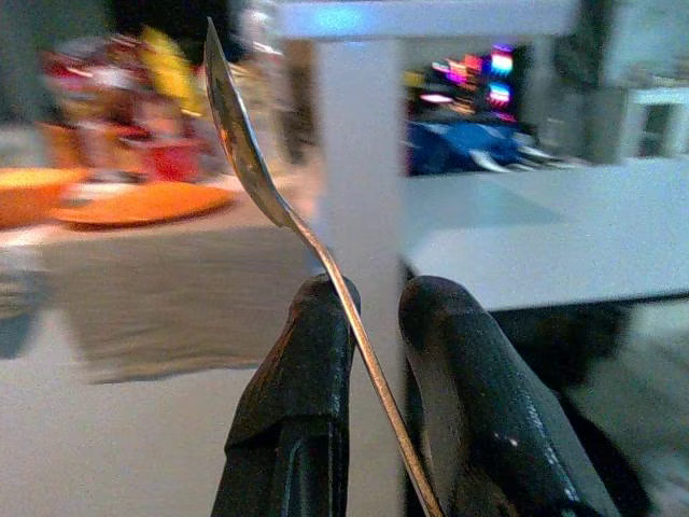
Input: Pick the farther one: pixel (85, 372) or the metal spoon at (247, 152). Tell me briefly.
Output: Looks like pixel (85, 372).
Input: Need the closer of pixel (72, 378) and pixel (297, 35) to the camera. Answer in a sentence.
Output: That's pixel (297, 35).
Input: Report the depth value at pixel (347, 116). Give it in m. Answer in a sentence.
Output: The camera is 0.53 m from pixel (347, 116).
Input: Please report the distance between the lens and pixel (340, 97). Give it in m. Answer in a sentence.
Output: Its depth is about 0.52 m.
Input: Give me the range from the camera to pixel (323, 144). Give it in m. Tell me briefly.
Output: 0.53 m.
